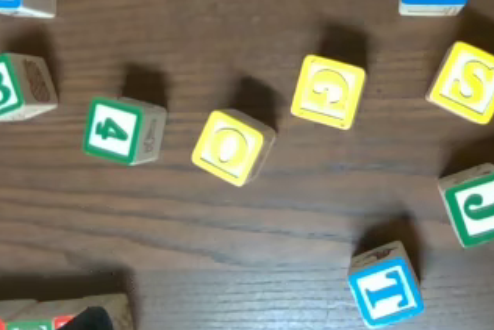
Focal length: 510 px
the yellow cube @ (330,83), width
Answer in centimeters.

3.2 centimeters

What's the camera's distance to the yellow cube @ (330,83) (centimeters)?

24.3 centimeters

